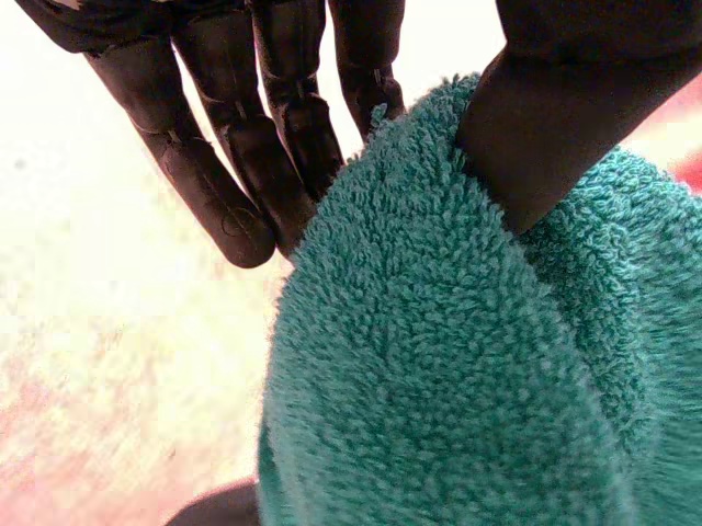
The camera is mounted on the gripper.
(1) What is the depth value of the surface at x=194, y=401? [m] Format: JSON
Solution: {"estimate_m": 0.560}
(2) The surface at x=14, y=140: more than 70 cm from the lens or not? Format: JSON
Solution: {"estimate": false}
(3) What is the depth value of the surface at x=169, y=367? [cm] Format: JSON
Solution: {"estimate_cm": 55.0}
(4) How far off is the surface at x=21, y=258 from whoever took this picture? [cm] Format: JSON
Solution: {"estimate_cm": 49.1}
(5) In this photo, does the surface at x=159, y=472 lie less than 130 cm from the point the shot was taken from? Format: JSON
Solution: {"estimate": true}
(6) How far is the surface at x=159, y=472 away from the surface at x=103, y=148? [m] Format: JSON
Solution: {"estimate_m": 0.414}
